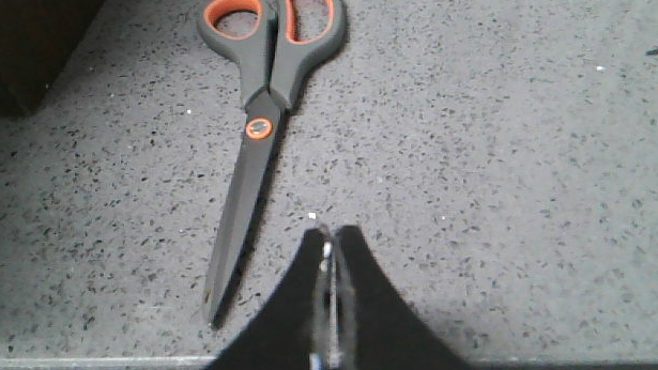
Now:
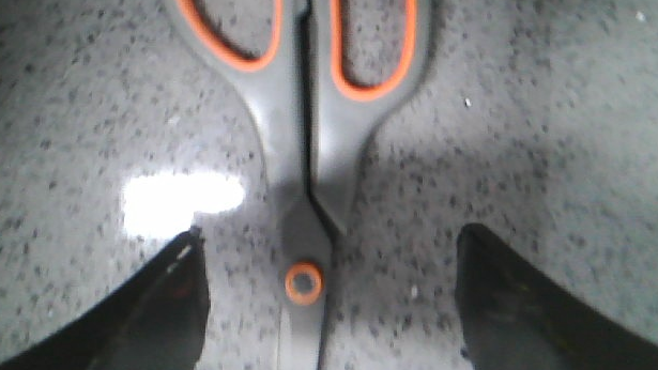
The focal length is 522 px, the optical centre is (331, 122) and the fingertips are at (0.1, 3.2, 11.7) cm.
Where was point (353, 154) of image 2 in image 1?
[296, 67]
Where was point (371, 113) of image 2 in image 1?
[308, 48]
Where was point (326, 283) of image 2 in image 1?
[275, 130]
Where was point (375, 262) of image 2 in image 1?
[311, 133]
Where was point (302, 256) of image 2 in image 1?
[259, 115]
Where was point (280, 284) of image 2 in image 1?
[243, 133]
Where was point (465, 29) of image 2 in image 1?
[367, 31]
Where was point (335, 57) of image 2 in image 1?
[288, 31]
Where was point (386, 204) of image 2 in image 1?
[320, 104]
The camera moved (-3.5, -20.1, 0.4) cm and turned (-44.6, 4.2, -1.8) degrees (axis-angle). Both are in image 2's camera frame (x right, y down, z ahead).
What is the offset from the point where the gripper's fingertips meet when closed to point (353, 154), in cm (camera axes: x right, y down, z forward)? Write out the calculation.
Match in image 1: (296, 67)
Lens distortion: small
With the camera's turn undone = (296, 67) rotated by (44.6, -4.2, 1.8) degrees = (235, -522)
Parallax in y = -522 - 154 = -676 px
Pixels from centre = -522 - 122 = -644 px
Depth = (focal length × move down - pixels from centre × move ahead) / parallax = (522 × (-20.1) - (-644) × 0.4) / (-676) = (-10492.2 - (-257.6)) / (-676) = -10234.6 / (-676) = 15.1 cm
Right of the camera = (x - centre x) × depth / focal length = (353 - 331) × 15.1 / 522 = 0.6 cm
Down from the camera = (y - centre y) × depth / focal length = (154 - 122) × 15.1 / 522 = 0.9 cm
From the fingertips = (right, down, depth) - fingertips = (0.6, 0.9, 15.1) - (0.1, 3.2, 11.7) = (0.5, -2.3, 3.4) cm
Would closing now pinch that exact spot? no
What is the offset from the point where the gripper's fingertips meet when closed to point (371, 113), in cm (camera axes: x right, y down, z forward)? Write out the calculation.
Match in image 1: (308, 48)
Lens distortion: small
With the camera's turn undone = (308, 48) rotated by (44.6, -4.2, 1.8) degrees = (253, -569)
Parallax in y = -569 - 113 = -682 px
Pixels from centre = -569 - 122 = -691 px
Depth = (focal length × move down - pixels from centre × move ahead) / parallax = (522 × (-20.1) - (-691) × 0.4) / (-682) = (-10492.2 - (-276.4)) / (-682) = -10215.8 / (-682) = 15.0 cm
Right of the camera = (x - centre x) × depth / focal length = (371 - 331) × 15.0 / 522 = 1.1 cm
Down from the camera = (y - centre y) × depth / focal length = (113 - 122) × 15.0 / 522 = -0.3 cm
From the fingertips = (right, down, depth) - fingertips = (1.1, -0.3, 15.0) - (0.1, 3.2, 11.7) = (1.0, -3.5, 3.3) cm
Would closing now pinch that exact spot? no
